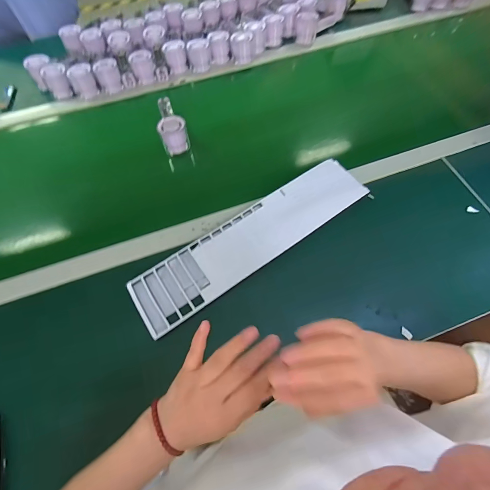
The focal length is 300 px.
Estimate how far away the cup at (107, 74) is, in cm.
72.9
